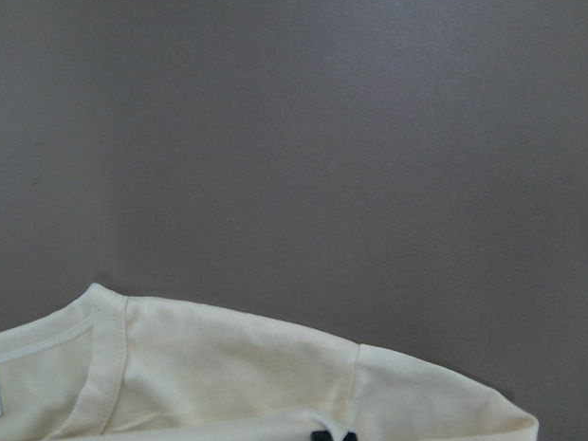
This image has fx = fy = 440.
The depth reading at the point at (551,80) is 195 millimetres.
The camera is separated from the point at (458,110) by 201 millimetres.
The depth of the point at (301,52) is 216 millimetres.
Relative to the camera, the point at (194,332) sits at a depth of 213 millimetres.
